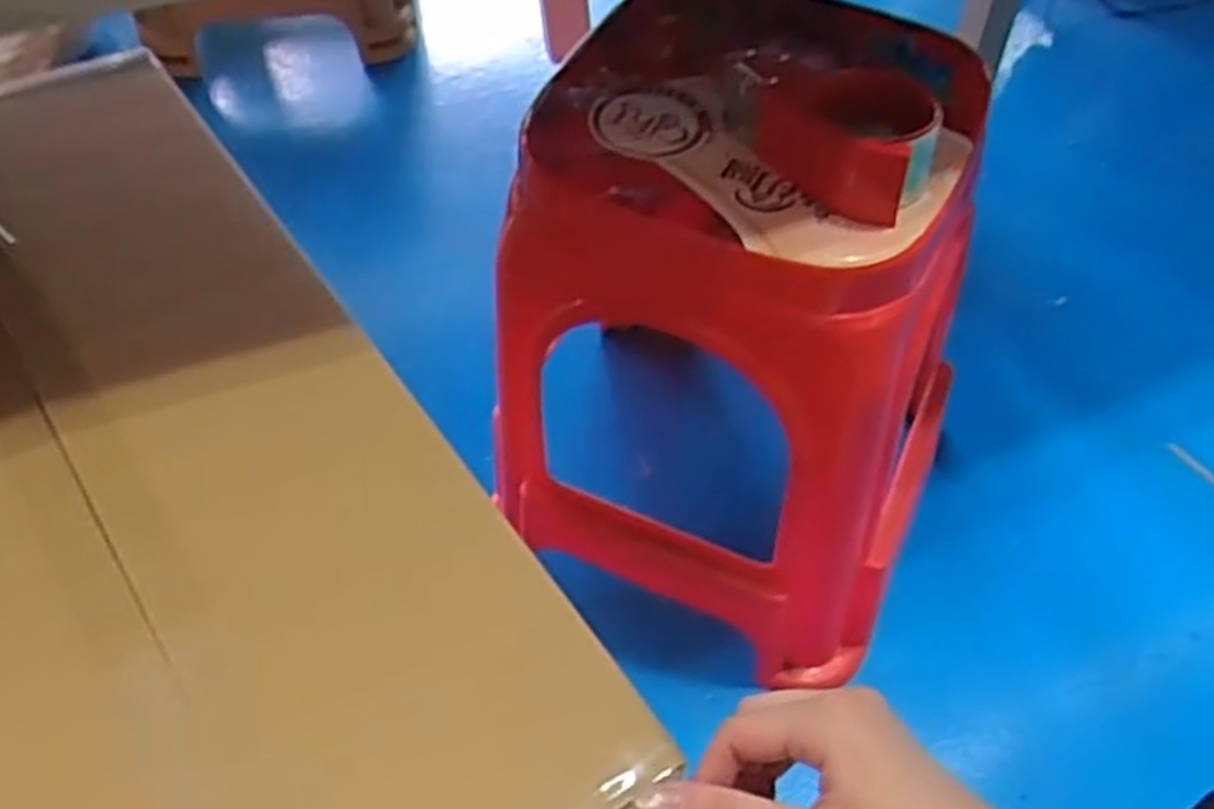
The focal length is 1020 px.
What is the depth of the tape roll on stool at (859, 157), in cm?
63.5
